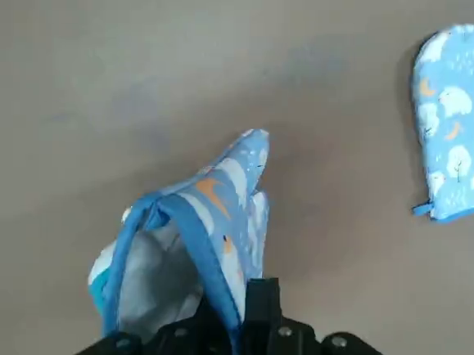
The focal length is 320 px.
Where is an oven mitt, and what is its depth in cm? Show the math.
Location: (470, 114)
Endpoints: (467, 24), (467, 213)
Apparent span = 213 - 24 = 189 px
Physical span ≈ 25.7 cm
Distance from the camera = focal length × physical span / apparent span = 320 × 25.7 / 189 = 43.5 cm
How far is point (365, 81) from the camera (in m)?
0.394
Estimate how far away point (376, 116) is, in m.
0.413
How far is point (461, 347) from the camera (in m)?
0.605
